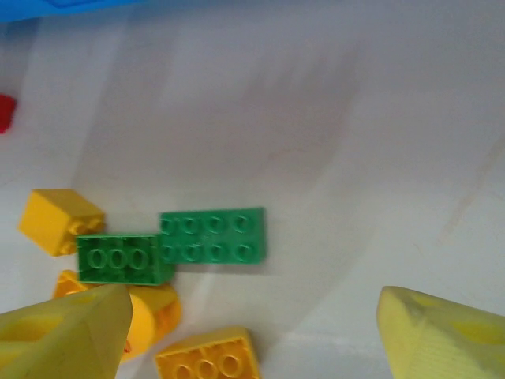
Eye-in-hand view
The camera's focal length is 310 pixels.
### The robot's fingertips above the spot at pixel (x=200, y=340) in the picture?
Yes.

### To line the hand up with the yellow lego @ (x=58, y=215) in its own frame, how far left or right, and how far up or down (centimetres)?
The gripper should go 12.8 cm to the left and 3.3 cm down.

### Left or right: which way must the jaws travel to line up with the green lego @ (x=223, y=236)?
Left, judging by the image.

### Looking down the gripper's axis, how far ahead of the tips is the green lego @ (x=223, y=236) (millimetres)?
78 mm along the approach axis.

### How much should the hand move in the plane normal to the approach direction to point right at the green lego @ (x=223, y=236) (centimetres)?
To line the gripper up with the green lego @ (x=223, y=236) in its own frame, it should move 1.8 cm to the left and 3.2 cm down.

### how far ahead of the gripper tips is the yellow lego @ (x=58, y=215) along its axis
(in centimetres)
Close to 10.1 cm.

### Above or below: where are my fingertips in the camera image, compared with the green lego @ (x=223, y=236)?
In the camera image, the fingertips are below the green lego @ (x=223, y=236).

